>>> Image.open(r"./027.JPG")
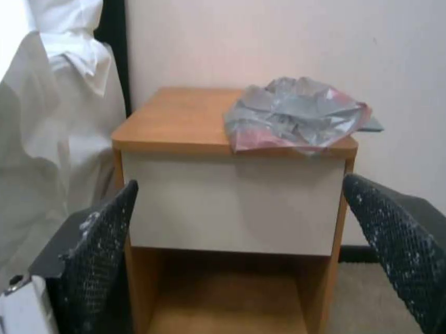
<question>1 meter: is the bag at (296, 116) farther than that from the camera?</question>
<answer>Nope</answer>
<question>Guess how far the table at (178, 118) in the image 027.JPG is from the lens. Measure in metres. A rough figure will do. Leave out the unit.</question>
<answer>0.50</answer>
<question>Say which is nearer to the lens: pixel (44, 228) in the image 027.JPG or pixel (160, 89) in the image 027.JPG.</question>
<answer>pixel (44, 228) in the image 027.JPG</answer>
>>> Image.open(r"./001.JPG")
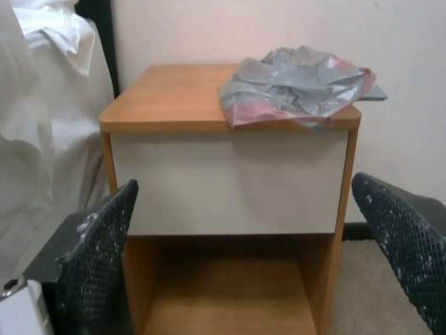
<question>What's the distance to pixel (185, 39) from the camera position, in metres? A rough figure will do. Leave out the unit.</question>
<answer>0.68</answer>
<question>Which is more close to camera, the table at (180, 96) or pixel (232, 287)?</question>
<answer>table at (180, 96)</answer>
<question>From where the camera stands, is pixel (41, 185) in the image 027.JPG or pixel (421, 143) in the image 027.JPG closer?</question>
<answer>pixel (41, 185) in the image 027.JPG</answer>
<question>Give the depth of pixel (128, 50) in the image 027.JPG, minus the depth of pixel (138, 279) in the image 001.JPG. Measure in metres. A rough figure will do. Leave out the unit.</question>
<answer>0.13</answer>
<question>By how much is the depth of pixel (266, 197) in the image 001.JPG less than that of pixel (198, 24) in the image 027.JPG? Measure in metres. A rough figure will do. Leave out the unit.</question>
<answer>0.21</answer>
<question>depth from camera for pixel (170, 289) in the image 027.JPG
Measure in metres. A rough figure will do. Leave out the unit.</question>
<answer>0.68</answer>
